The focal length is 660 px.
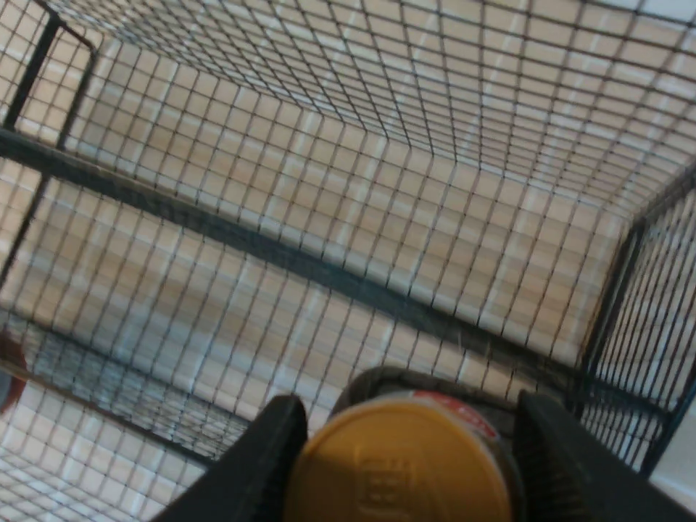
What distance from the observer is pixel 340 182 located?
405 millimetres

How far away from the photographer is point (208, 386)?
39.9cm

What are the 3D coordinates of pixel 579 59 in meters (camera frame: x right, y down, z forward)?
(0.139, -0.122, 0.392)

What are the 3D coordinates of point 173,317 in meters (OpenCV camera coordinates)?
(-0.107, 0.035, 0.411)

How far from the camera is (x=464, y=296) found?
1.245 ft

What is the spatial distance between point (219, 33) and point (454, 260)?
214mm

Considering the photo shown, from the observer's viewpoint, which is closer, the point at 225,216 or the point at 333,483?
the point at 333,483

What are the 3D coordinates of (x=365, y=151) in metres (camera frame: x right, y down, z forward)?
(0.011, -0.068, 0.406)

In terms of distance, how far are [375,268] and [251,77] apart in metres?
0.15

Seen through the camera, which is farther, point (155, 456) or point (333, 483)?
point (155, 456)

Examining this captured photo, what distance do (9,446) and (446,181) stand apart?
0.31m

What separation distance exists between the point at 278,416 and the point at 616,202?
1.047 ft

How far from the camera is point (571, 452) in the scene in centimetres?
8.9

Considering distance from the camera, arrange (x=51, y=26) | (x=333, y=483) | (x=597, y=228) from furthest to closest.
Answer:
(x=51, y=26)
(x=597, y=228)
(x=333, y=483)

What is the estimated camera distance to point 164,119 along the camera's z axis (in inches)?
17.10

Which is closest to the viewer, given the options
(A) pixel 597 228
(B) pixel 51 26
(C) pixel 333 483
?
(C) pixel 333 483

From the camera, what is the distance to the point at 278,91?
1.389ft

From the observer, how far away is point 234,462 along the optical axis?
0.299 ft

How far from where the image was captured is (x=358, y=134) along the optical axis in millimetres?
409

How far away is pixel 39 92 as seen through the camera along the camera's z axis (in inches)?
17.91

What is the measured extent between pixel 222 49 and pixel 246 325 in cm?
18.0

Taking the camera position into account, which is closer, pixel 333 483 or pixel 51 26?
pixel 333 483

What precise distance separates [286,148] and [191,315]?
0.12 m
